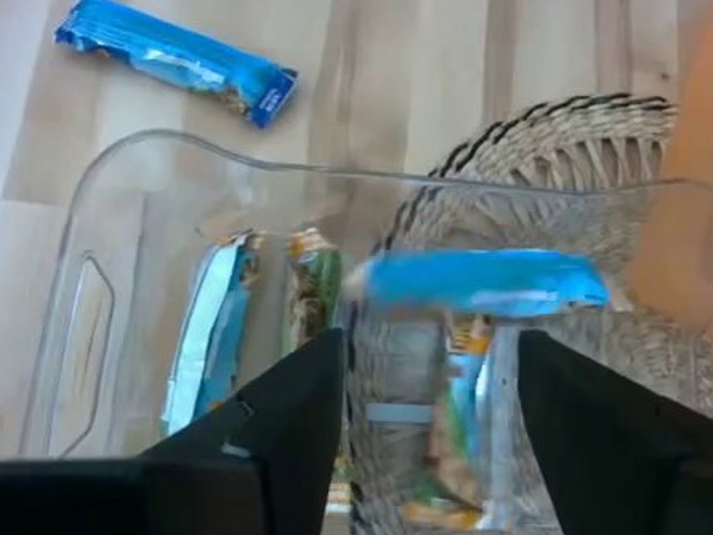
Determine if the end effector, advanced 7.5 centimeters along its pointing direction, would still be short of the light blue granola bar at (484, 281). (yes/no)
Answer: yes
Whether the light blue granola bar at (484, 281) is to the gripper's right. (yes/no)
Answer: yes
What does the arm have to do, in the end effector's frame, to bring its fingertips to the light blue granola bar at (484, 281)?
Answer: 3.7 centimeters to the right, 3.7 centimeters down, 13.1 centimeters forward
